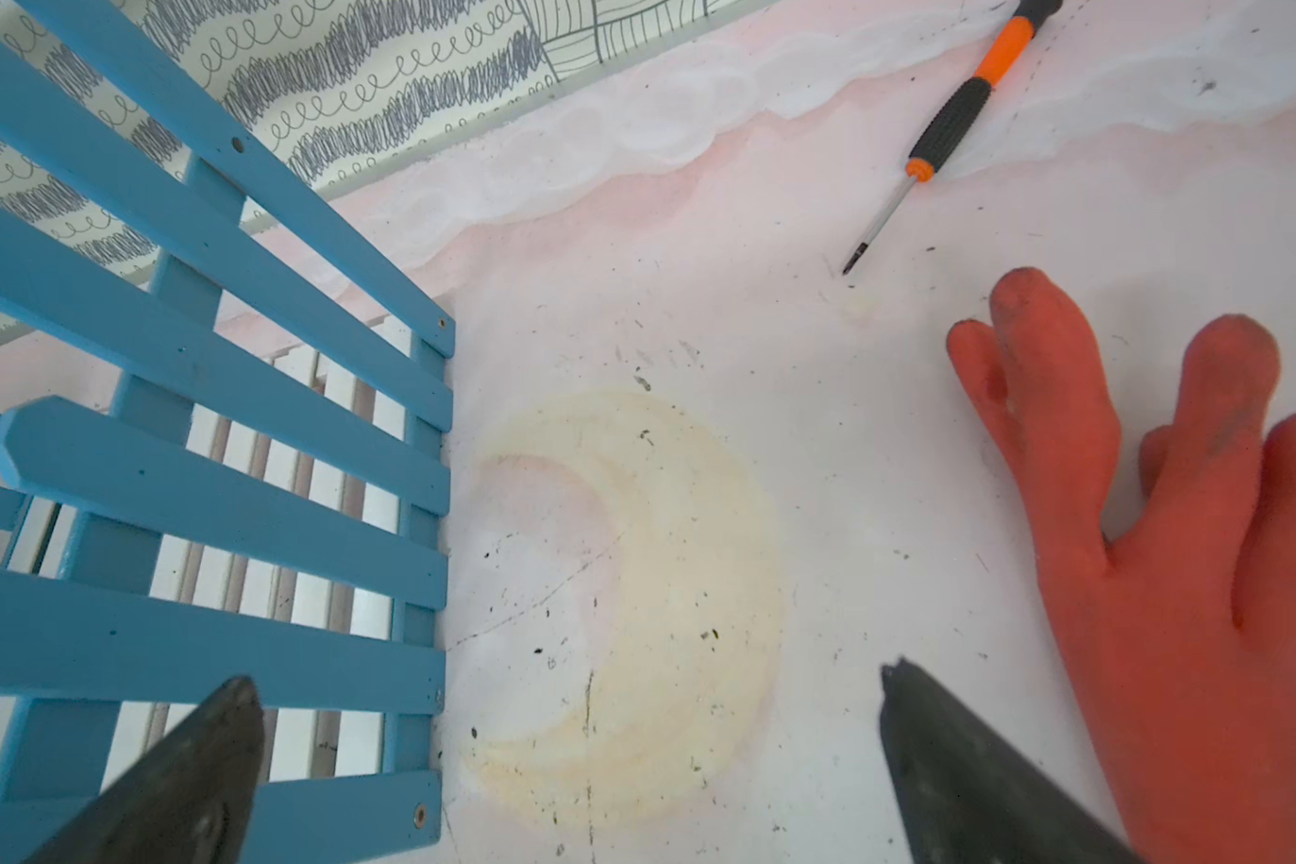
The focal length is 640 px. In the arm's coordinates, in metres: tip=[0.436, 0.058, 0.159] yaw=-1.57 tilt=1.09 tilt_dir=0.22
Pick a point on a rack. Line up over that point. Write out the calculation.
Rack: pixel (215, 487)
Where the gripper would land: (738, 757)
Offset right in the picture ≈ -0.118 m
Offset up in the picture ≈ 0.058 m
Picture right, in the arm's axes = (cos(yaw), sin(yaw)) = (cos(-1.57), sin(-1.57)) = (0.001, -1.000)
Picture up, in the arm's axes = (-sin(yaw), cos(yaw)) = (1.000, 0.001)
Move = offset right * picture right + offset up * picture up = -0.118 * (0.001, -1.000) + 0.058 * (1.000, 0.001) = (0.058, 0.118) m
New position = tip + move = (0.436, 0.058) + (0.058, 0.118) = (0.494, 0.176) m
Length of the move = sqrt(0.058^2 + 0.118^2) = 0.131 m
Lined up before the move (within 0.02 m)? 0.131 >= 0.02, so no
